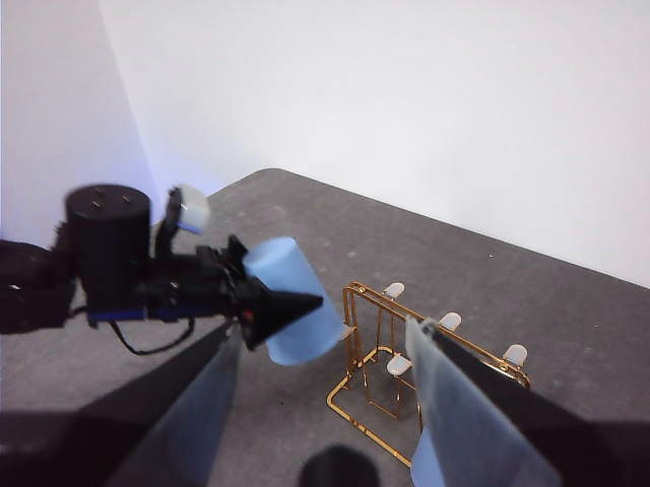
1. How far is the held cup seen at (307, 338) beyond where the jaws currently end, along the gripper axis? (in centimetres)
27.9 centimeters
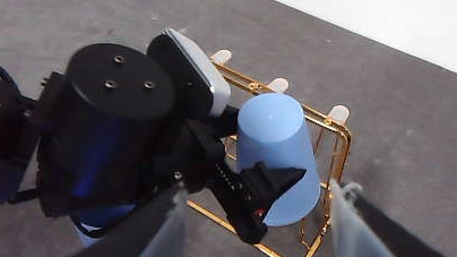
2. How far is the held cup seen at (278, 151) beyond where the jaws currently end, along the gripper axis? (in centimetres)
18.4 centimeters
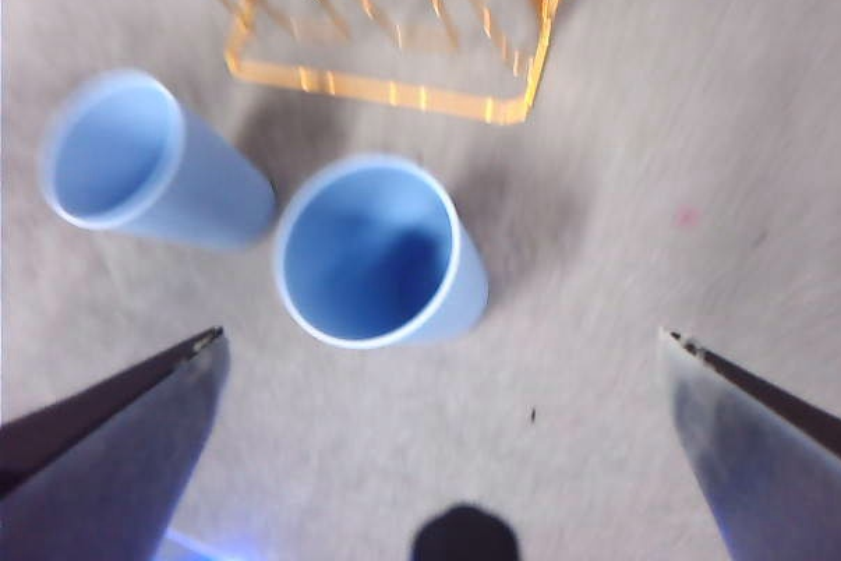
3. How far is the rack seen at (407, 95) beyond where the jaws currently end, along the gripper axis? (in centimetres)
28.8 centimeters
